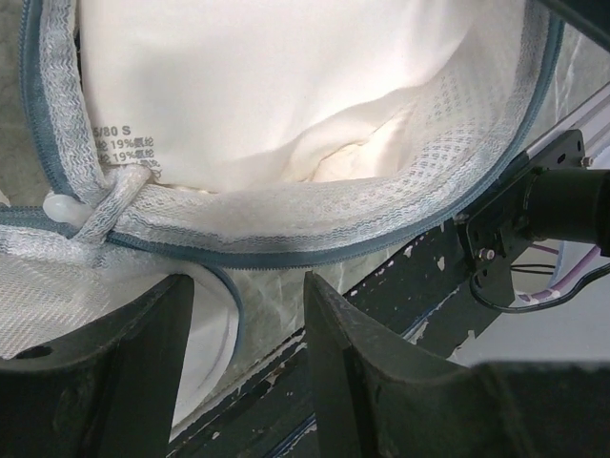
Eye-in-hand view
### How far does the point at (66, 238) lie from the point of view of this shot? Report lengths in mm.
roughly 106 mm

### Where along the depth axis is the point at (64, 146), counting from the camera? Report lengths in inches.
roughly 3.9 in

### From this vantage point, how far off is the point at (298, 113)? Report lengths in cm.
roughly 14.5 cm

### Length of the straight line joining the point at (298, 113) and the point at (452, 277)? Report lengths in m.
roughly 0.262 m

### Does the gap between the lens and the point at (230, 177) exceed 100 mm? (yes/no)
yes

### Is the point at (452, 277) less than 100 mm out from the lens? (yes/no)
no

